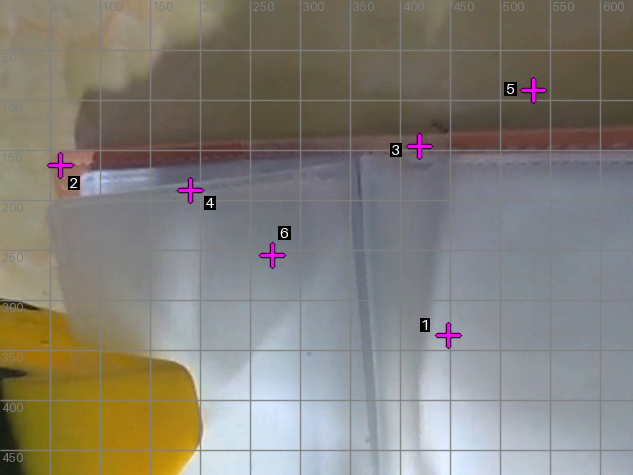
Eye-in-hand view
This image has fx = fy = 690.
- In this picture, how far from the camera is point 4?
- about 122 millimeters
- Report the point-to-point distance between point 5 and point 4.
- about 59 millimeters
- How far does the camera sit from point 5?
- about 111 millimeters
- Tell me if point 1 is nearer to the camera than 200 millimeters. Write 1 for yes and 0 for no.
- 1
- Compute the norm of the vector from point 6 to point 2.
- about 74 millimeters
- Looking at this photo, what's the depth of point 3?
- about 116 millimeters
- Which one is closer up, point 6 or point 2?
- point 6
